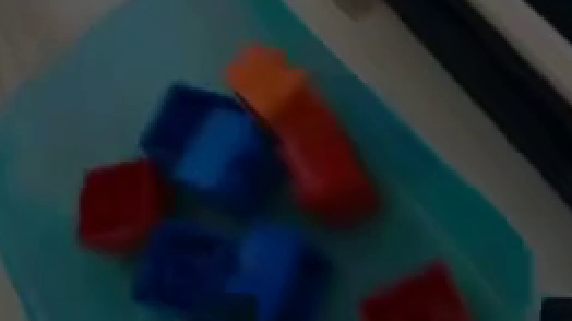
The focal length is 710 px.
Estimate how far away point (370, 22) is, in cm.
30.7
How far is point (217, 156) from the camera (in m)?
0.26
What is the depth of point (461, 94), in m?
0.27
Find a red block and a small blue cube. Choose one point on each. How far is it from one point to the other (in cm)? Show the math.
Red block: at (415, 319), depth ≈ 21.9 cm
Small blue cube: at (284, 269), depth ≈ 23.0 cm
Gap in the image plane ≈ 4.4 cm
Depth gap = 23.0 - 21.9 = 1.1 cm
Straight-line distance = √(gap in the image plane² + depth gap²) = √(4.4² + 1.1²) = 4.5 cm
